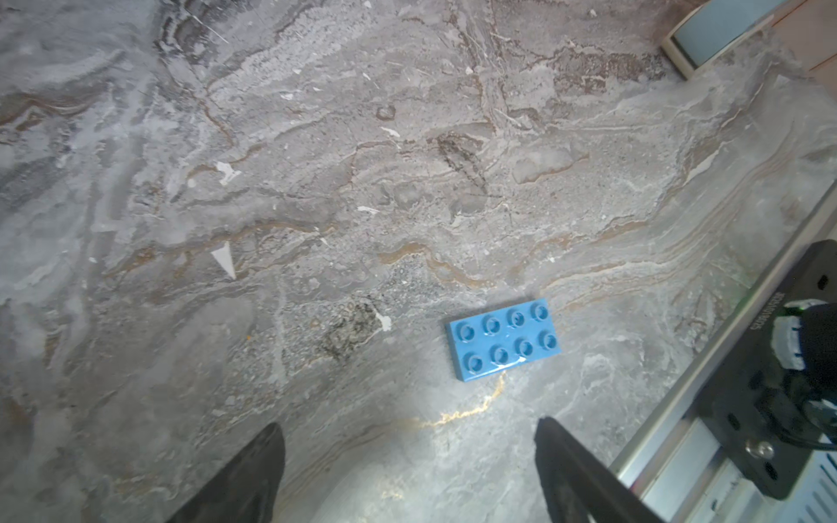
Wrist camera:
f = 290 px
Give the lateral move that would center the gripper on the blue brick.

right 57 mm

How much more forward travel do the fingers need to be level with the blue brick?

73 mm

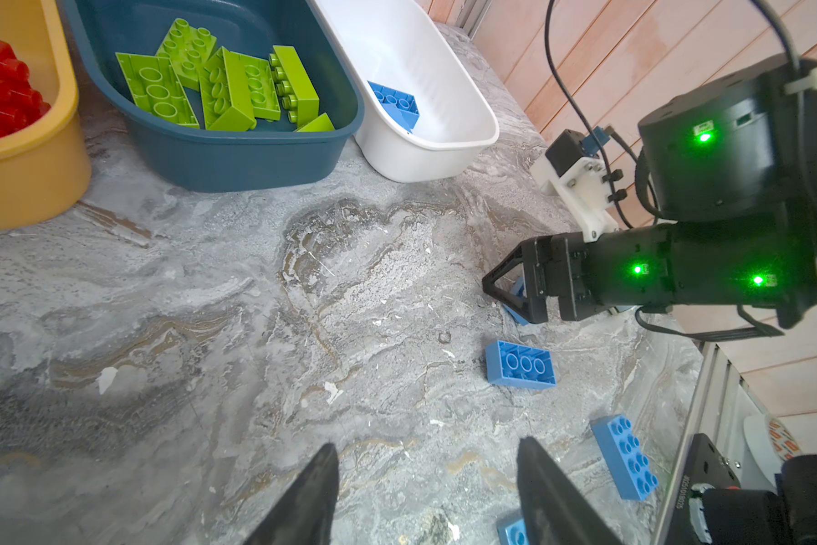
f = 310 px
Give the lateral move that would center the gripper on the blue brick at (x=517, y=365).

right 78 mm

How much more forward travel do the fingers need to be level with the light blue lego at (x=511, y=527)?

60 mm

